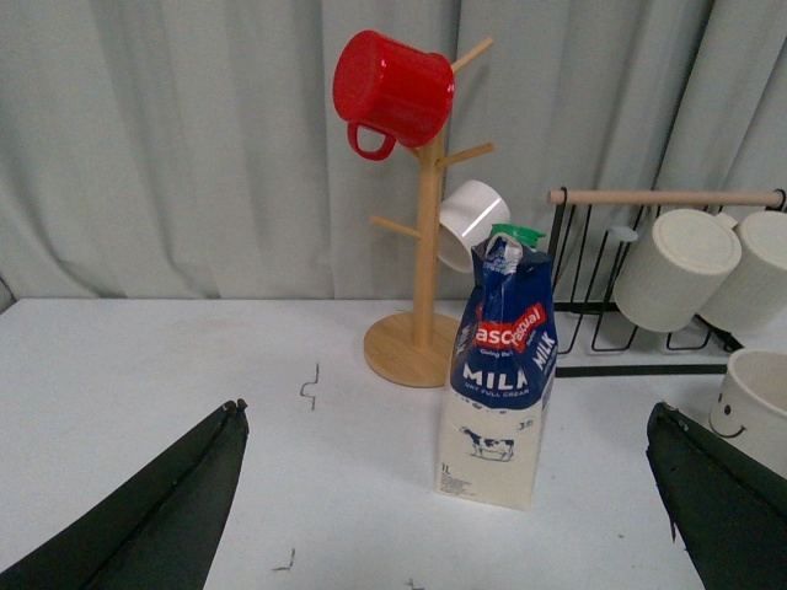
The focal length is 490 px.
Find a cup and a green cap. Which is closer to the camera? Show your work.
Cup: pixel (391, 86), depth ≈ 34.8 cm
Green cap: pixel (529, 236), depth ≈ 30.3 cm
Compare the depths: 30.3 < 34.8
Closer: green cap
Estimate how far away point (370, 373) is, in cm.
50.8
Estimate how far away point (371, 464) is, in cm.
41.0
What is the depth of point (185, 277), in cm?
60.0
